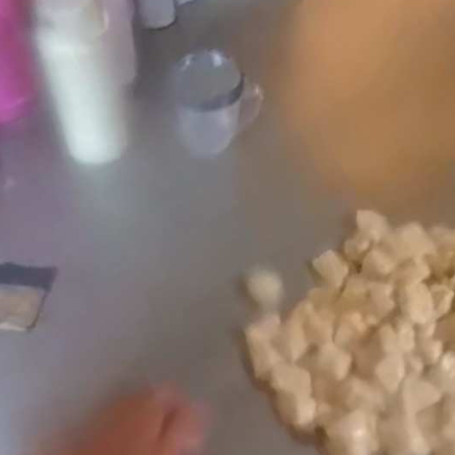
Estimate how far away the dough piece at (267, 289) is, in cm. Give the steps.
Endpoints: (264, 267), (264, 311)
Physical size: about 5.0 cm
Size in the image = 311 - 267 = 44 px
Focal length: about 580 px
Distance from the camera = focal length * physical size / size in the image = 580 * 5.0 / 44 = 65.9 cm
